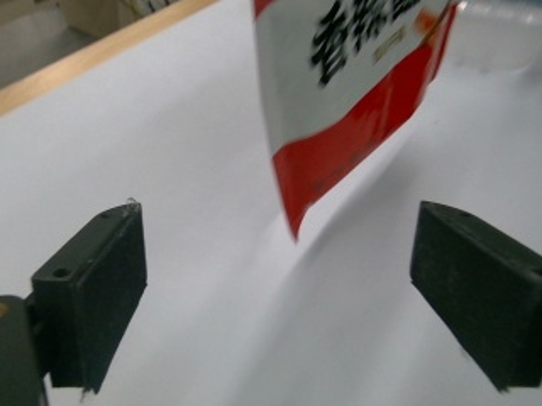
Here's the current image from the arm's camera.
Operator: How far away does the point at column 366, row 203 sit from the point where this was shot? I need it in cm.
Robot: It's about 25.8 centimetres away.
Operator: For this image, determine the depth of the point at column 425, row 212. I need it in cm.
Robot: Around 9.5 centimetres.
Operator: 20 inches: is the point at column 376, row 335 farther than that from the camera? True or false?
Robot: false
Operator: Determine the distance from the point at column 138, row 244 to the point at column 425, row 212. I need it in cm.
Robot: Around 7.3 centimetres.
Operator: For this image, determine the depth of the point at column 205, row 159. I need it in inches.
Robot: Roughly 11.3 inches.
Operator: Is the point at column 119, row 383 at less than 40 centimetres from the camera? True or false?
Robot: true
